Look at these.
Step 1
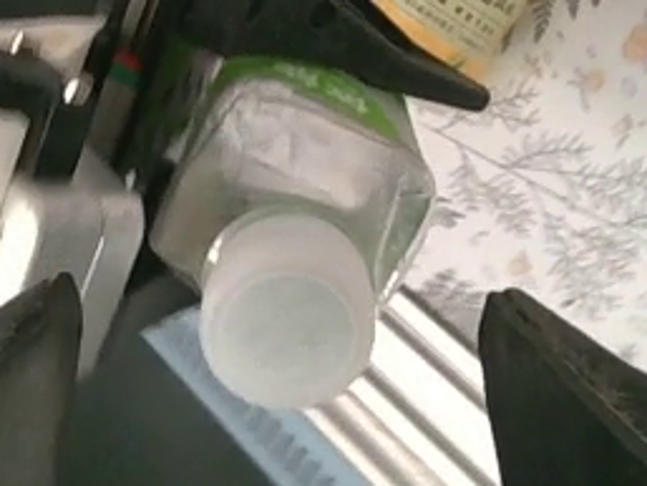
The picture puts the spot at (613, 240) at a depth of 18.4 inches.
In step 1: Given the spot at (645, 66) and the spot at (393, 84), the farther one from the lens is the spot at (645, 66).
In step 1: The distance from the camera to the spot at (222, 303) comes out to 7.9 inches.
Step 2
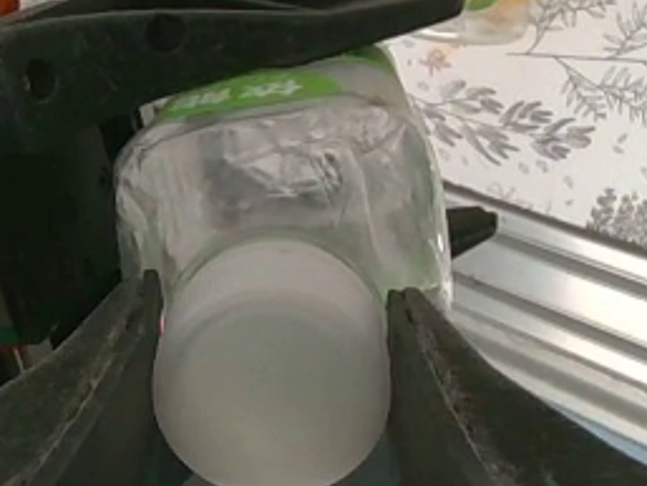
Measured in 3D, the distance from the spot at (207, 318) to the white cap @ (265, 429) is 0.7 inches.
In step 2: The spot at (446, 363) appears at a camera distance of 4.3 inches.
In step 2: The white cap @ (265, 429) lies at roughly 5.3 inches from the camera.
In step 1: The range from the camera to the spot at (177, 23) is 9.4 inches.
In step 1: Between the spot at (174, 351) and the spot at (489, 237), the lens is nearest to the spot at (489, 237).
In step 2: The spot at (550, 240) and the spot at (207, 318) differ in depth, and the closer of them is the spot at (207, 318).
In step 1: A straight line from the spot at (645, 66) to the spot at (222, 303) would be 12.9 inches long.
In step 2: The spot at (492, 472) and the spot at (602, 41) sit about 15.1 inches from each other.
